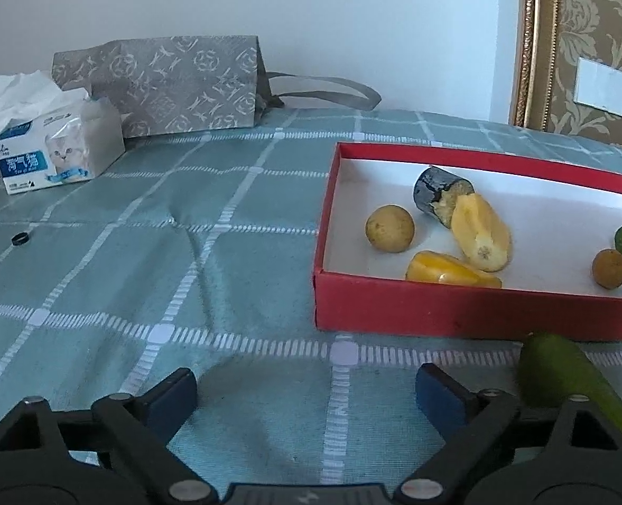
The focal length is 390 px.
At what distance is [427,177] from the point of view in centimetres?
26.1

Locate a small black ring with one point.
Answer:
(21, 240)

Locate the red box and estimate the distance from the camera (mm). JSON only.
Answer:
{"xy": [470, 314], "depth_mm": 166}

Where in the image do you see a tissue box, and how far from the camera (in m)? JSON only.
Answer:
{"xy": [52, 145], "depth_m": 0.334}

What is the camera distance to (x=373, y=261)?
0.232 m

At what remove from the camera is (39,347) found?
6.81 inches

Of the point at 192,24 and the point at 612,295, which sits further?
the point at 192,24

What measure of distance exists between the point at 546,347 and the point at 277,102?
21.50 inches

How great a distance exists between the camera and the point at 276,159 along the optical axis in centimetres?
38.2

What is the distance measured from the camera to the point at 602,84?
1.812 ft

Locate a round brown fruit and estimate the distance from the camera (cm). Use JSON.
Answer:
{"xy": [390, 227], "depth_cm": 22.6}

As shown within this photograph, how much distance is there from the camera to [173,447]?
0.431 feet

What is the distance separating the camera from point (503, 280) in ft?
0.705

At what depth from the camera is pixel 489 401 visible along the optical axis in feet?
0.313

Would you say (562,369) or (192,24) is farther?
(192,24)

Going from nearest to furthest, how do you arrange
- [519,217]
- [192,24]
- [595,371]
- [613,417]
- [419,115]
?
[613,417], [595,371], [519,217], [419,115], [192,24]

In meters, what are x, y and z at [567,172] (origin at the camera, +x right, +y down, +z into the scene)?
(0.236, -0.078, 0.304)

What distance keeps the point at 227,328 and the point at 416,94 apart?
679mm

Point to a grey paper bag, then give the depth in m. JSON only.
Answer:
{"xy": [174, 86], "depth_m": 0.440}

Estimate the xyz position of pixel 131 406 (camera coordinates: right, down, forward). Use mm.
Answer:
(-50, 42, 96)

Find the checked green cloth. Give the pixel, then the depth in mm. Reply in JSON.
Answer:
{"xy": [152, 271], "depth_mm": 227}

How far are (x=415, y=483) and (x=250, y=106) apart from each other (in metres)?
0.455

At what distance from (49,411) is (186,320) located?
113 mm
